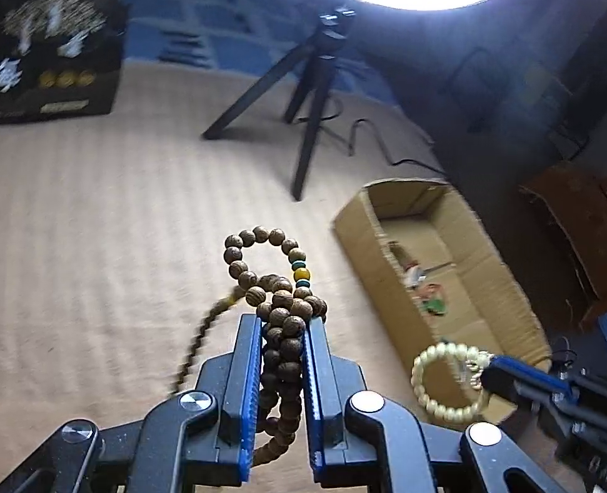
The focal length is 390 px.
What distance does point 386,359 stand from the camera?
0.344m

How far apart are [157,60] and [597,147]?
3.231 meters

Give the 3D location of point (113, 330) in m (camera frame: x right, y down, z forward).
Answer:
(-0.135, 0.062, 0.248)

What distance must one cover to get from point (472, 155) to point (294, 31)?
117.3cm

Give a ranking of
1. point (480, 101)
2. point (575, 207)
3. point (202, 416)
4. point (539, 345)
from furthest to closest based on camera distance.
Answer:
1. point (480, 101)
2. point (575, 207)
3. point (539, 345)
4. point (202, 416)

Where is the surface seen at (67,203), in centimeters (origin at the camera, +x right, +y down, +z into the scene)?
(-20.0, -3.5, 28.2)

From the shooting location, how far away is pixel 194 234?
1.077ft

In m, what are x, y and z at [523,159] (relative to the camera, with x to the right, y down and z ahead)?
(1.313, -0.496, 1.977)

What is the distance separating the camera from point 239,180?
1.283 feet

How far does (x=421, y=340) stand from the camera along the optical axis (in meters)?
0.316

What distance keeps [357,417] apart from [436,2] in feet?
1.185

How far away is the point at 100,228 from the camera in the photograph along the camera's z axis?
0.286 meters

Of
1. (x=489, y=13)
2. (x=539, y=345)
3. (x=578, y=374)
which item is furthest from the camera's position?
(x=489, y=13)

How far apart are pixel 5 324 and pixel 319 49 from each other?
0.356 metres

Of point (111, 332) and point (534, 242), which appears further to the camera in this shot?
point (534, 242)

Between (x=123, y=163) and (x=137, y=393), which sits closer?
(x=137, y=393)

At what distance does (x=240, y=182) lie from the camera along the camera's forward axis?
39.1 centimetres

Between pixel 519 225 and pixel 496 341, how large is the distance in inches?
49.30

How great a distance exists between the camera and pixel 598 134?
231.3cm

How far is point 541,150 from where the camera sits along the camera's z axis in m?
2.351

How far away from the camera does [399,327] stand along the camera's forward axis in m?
0.339

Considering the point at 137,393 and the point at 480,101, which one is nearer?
the point at 137,393

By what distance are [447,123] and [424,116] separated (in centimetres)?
18.6
